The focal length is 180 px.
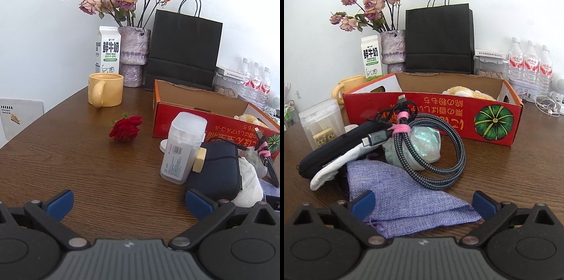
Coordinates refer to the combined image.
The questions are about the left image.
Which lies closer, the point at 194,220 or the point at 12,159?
the point at 194,220

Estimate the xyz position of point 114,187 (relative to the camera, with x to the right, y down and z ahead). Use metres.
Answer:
(-0.033, 0.061, 0.220)

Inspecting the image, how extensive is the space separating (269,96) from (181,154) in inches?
29.15

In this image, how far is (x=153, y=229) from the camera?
174mm

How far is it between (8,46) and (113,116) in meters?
0.916

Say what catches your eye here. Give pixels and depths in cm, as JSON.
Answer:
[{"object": "milk carton", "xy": [108, 51], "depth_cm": 55.5}, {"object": "matte black paper bag", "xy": [185, 46], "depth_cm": 56.7}, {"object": "glossy yellow mug", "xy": [106, 90], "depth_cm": 42.9}]

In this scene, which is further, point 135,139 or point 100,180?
point 135,139

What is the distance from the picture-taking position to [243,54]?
0.621 meters

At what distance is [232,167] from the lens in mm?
205

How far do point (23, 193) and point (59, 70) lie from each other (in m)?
0.766

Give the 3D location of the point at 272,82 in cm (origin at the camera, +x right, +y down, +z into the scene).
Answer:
(65.1, -28.7, 64.7)

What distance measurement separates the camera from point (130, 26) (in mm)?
539

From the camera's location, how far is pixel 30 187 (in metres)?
0.193

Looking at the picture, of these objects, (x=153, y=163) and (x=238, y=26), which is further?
(x=238, y=26)

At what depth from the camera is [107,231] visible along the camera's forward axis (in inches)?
6.44

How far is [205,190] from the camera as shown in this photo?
192mm

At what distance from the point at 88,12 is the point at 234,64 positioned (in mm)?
621

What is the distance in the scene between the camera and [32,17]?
2.066 ft
